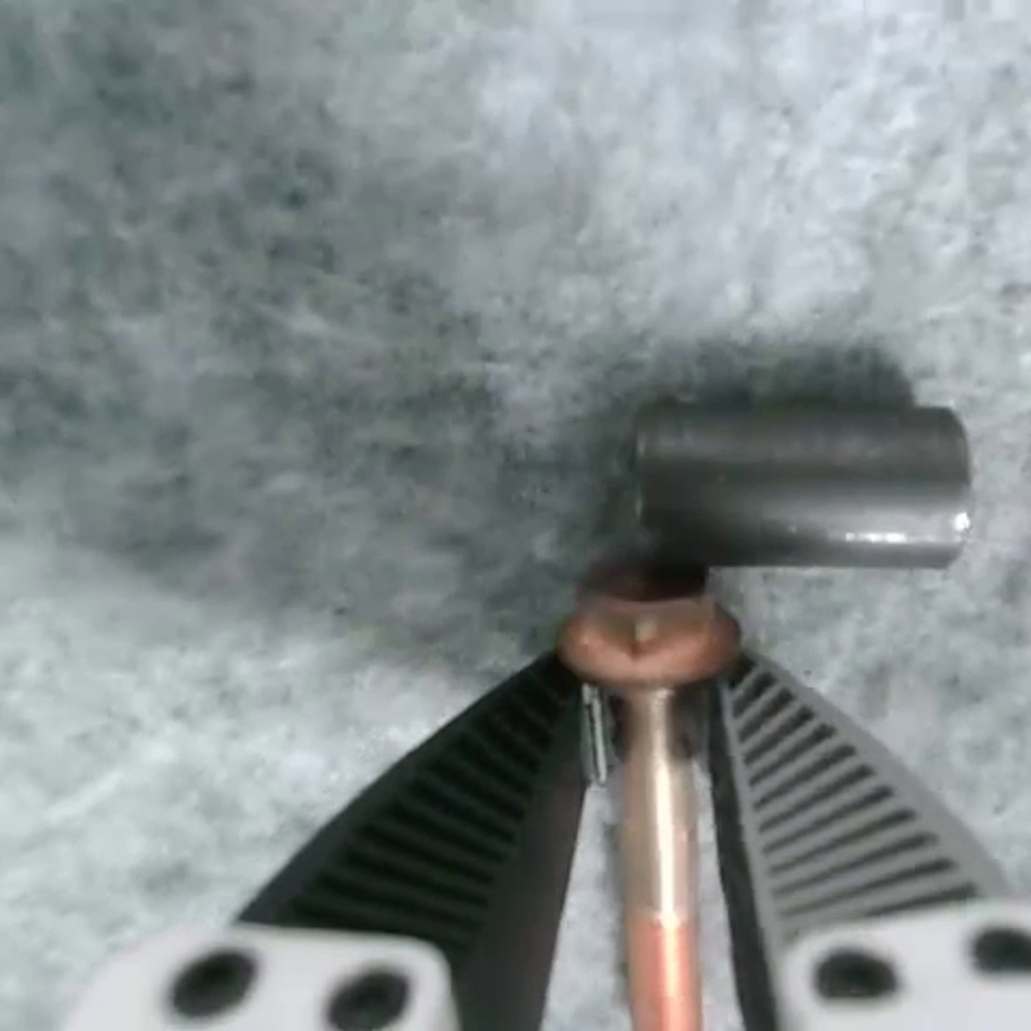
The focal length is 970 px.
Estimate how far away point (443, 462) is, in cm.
10.8
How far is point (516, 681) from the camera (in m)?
0.112
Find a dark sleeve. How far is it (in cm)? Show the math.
Pixel: (806, 486)
Edges: (636, 481), (969, 485)
Span in pixels = √((969 − 636)² + (485 − 481)²) = 333 px
Actual span ≈ 3.4 cm
Depth = focal length × actual span / span in pixels = 970 × 3.4 / 333 = 9.9 cm
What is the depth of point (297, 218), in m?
0.099
